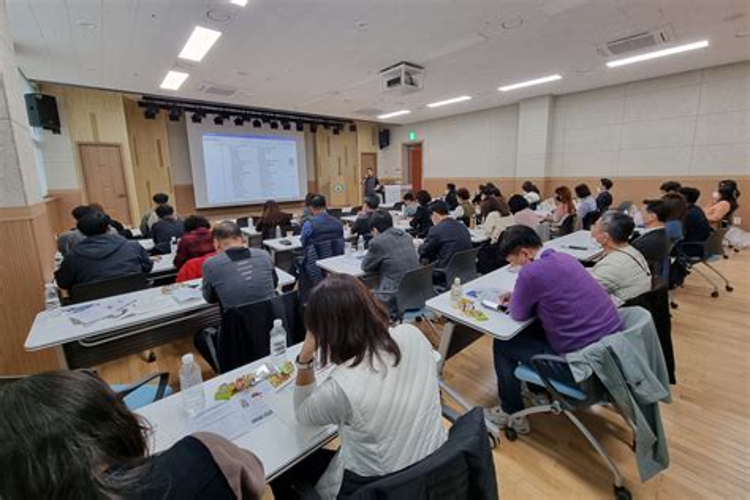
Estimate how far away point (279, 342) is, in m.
1.688
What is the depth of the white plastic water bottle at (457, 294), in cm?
241.8
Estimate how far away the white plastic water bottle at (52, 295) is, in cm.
262.3
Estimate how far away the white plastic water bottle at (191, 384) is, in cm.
138.6
